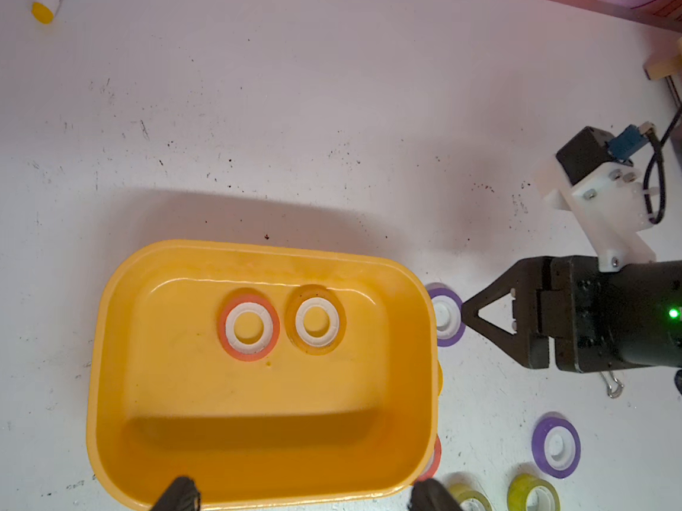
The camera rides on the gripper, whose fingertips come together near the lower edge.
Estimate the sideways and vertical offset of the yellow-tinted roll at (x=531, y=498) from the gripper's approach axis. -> Move the gripper 8.6 inches right and 10.2 inches down.
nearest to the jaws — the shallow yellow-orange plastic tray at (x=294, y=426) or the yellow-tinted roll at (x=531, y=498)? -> It's the shallow yellow-orange plastic tray that's closer.
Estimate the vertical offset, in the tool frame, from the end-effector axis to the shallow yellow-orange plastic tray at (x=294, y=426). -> Go 6.8 inches down.
